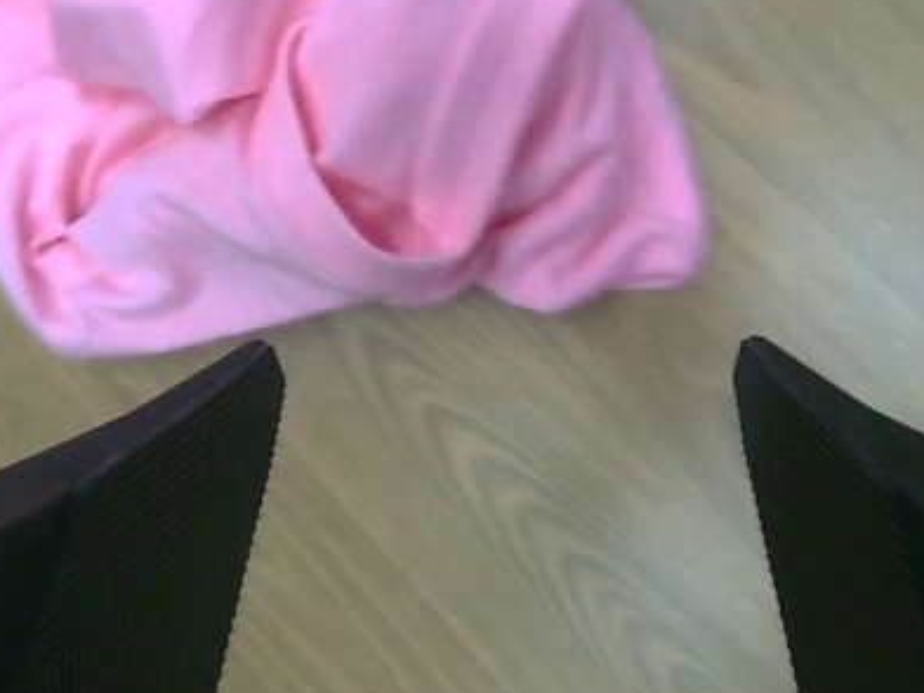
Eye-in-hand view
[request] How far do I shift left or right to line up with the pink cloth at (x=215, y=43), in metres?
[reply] Left by 0.071m.
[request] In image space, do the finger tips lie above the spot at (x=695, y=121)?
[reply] No.
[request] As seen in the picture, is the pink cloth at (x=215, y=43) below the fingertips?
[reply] No.
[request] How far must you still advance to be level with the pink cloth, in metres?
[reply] 0.097m.
